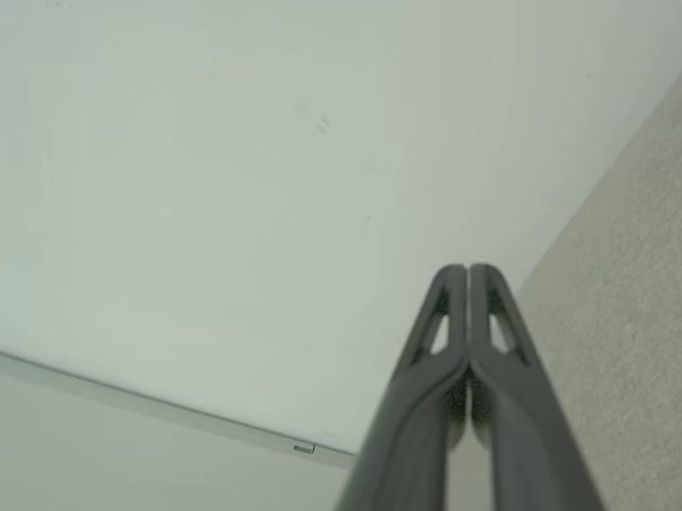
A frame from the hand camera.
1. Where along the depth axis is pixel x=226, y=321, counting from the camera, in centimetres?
88.4 cm
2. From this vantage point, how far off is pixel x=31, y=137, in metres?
0.723 m
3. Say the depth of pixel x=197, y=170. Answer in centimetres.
72.4 cm
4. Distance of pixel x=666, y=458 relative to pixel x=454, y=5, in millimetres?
457 mm
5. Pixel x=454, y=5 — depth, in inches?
20.9 in
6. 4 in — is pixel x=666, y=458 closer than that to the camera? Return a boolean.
false
